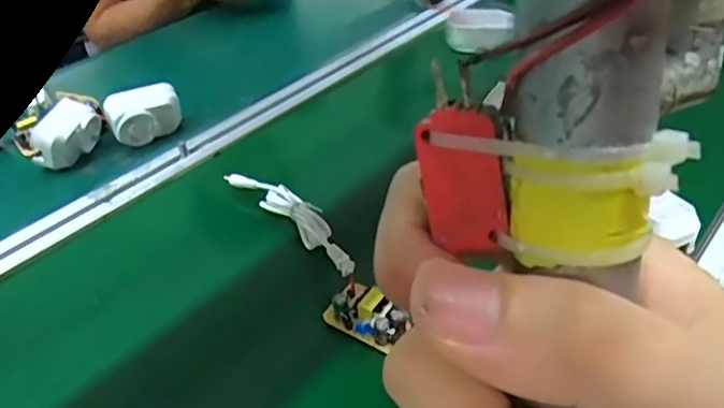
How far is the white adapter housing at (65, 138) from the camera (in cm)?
60.7
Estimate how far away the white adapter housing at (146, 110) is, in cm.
61.7
